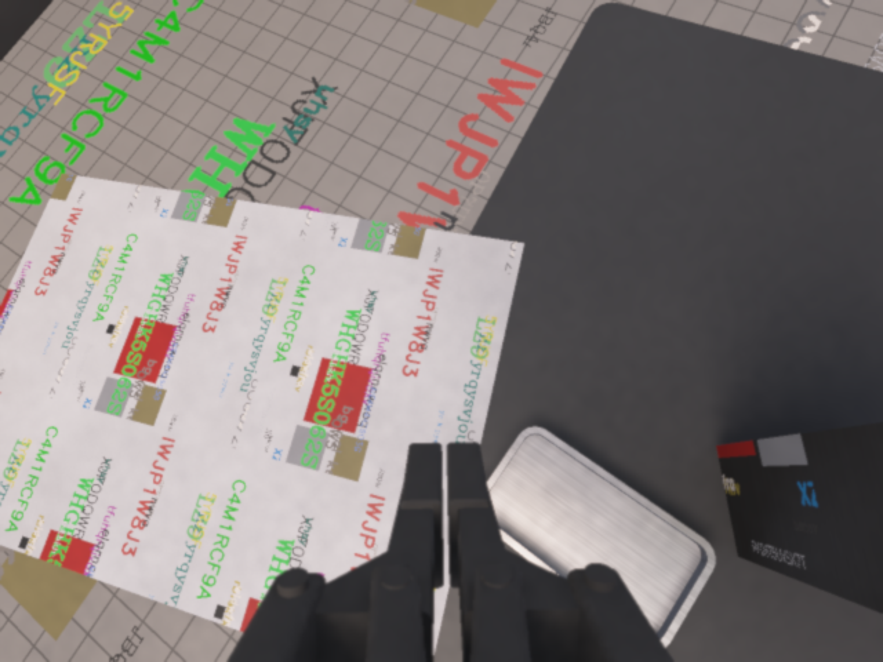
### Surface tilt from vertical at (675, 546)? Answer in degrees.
Roughly 90 deg.

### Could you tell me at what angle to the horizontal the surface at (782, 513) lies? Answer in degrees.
Roughly 90 deg.

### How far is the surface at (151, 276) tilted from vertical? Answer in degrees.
Roughly 90 deg.

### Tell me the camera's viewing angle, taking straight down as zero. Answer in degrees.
Roughly 18 deg.

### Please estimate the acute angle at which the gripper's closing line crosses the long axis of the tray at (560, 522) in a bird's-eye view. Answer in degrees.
Roughly 37 deg.

